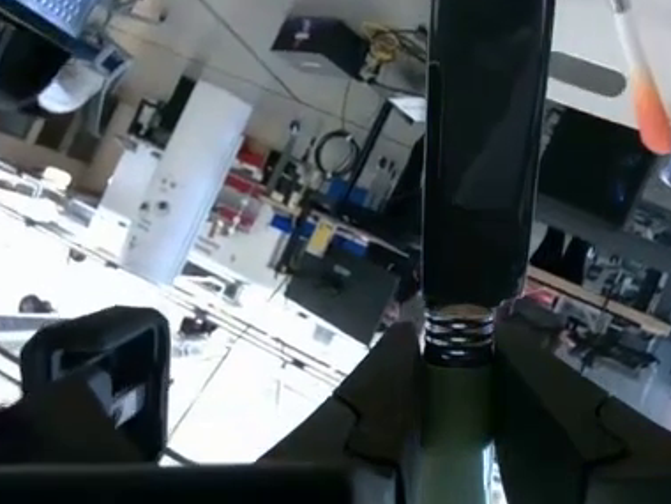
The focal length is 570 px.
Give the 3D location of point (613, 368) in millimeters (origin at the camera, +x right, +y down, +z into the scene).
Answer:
(1506, 632, 2942)

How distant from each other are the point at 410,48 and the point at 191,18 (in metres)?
2.020

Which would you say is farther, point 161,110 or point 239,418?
point 161,110

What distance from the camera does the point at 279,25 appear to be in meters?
3.586

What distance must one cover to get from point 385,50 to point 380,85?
38.0cm

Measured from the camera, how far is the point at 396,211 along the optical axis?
3539mm

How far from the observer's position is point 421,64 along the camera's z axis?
3093 mm

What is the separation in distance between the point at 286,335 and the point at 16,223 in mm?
2574

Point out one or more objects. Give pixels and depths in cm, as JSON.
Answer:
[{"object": "silver ringed collar", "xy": [459, 335], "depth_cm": 9.1}, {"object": "pale green handle", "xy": [454, 437], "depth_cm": 9.4}]

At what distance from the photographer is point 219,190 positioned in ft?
18.037

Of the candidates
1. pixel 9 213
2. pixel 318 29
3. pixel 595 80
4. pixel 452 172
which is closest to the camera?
pixel 452 172

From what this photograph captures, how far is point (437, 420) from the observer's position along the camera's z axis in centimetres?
9.3

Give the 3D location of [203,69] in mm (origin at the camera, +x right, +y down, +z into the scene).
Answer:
(-1211, -1704, 5506)

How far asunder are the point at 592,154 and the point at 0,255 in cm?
492.8

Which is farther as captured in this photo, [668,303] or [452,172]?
[668,303]

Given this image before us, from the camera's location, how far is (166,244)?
5649 millimetres

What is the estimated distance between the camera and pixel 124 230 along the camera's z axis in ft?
18.846

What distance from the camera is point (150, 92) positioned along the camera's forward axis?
18.460 feet
